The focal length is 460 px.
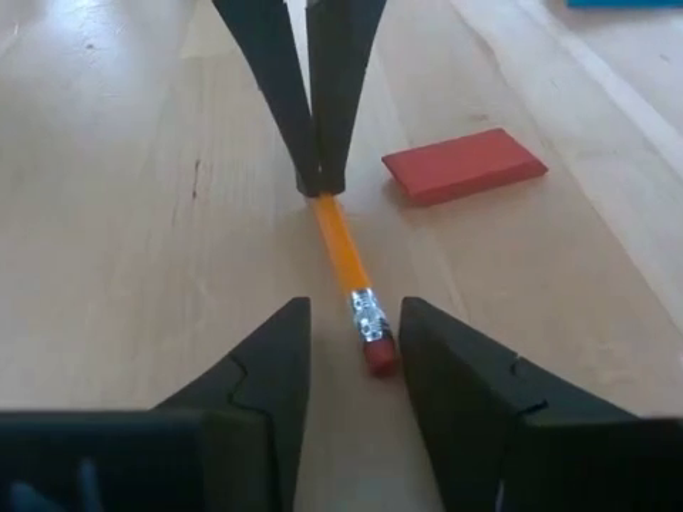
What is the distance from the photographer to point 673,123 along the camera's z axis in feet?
0.458

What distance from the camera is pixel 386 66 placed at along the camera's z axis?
0.553ft

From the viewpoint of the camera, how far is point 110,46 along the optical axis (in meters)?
0.187

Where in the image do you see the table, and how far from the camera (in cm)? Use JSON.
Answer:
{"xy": [44, 270], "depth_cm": 10.8}

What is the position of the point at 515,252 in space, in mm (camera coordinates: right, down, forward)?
(39, -1, 106)

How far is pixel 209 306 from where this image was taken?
98 millimetres

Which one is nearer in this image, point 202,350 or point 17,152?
point 202,350

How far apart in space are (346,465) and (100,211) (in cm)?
9.2

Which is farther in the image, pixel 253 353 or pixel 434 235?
pixel 434 235

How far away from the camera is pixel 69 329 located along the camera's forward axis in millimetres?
97

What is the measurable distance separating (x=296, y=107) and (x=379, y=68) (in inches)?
2.48

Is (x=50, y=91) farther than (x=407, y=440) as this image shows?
Yes

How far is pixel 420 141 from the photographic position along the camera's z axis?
0.452 feet

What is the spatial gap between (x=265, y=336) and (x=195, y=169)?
0.224 feet

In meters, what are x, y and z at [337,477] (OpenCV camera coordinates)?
(-0.001, 0.036, 0.076)

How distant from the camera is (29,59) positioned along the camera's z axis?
0.183 meters

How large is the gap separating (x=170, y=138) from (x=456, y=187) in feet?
0.281

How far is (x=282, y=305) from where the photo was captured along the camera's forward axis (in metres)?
0.098
